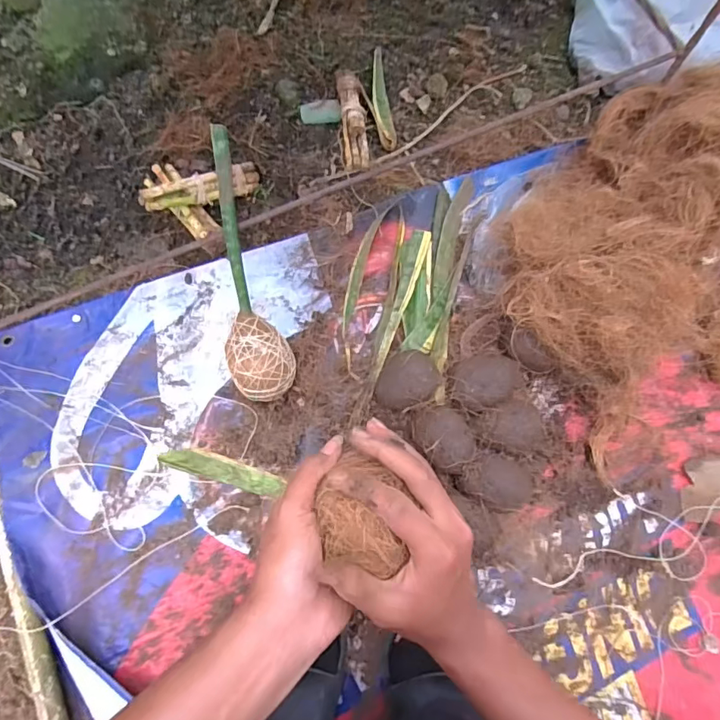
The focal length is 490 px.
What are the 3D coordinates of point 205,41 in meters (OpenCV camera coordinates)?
(-0.224, -0.461, 0.703)

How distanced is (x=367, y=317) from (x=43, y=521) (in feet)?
1.369

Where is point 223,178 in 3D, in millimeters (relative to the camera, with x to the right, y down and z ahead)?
(-124, -165, 442)

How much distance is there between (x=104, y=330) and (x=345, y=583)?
18.29 inches

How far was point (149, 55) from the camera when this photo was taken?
2.279 ft

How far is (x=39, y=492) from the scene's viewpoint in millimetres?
518

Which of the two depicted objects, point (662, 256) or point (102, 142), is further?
point (102, 142)

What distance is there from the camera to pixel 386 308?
0.591 metres

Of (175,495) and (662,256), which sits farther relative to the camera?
(175,495)

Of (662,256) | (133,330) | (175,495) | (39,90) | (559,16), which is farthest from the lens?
(559,16)

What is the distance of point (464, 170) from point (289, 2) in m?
0.381

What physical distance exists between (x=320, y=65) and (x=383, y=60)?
0.091 metres

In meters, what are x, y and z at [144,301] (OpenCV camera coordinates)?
(-0.266, -0.072, 0.600)

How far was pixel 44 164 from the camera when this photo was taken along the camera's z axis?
65.7 cm

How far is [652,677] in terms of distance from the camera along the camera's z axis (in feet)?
1.646

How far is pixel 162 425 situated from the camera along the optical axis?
0.558 metres

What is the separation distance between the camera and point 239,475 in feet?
1.196

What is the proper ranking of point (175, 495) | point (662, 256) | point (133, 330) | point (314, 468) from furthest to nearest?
point (133, 330) > point (175, 495) > point (662, 256) > point (314, 468)

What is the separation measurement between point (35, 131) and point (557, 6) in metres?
0.788

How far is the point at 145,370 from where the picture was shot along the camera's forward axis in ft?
1.904

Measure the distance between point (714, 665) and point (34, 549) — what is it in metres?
0.711

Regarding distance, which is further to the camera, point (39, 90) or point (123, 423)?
point (39, 90)

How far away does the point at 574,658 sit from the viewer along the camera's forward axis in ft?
1.654
